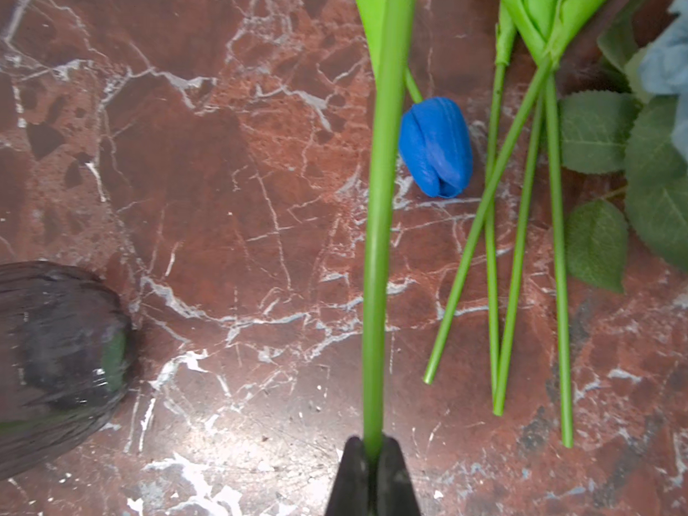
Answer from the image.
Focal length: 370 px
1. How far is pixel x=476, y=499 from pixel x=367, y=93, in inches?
The distance is about 8.4in.
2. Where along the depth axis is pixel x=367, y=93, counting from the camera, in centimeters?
It's 20.7cm away.
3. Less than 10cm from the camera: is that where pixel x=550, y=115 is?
no
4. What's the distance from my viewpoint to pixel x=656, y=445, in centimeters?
Close to 17.7cm.
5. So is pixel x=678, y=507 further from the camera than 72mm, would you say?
yes
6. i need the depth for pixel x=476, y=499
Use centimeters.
It's 19.8cm away.
